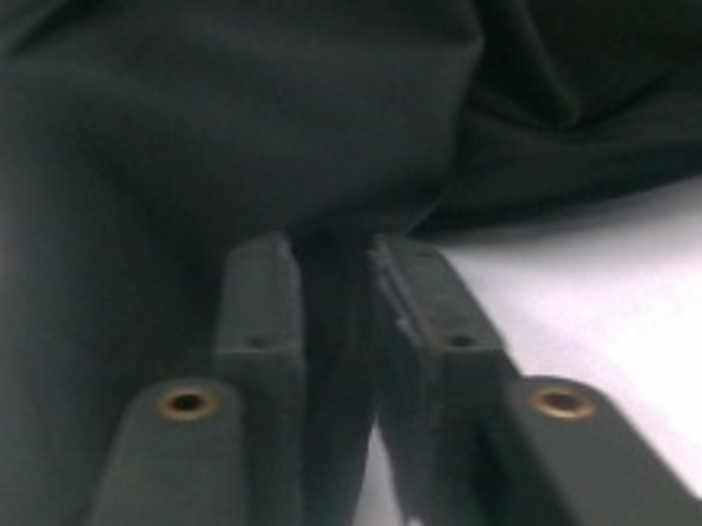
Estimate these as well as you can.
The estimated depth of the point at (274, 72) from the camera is seven inches.
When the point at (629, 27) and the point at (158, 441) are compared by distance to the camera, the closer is the point at (158, 441).
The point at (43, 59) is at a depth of seven inches.
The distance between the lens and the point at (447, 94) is six inches.
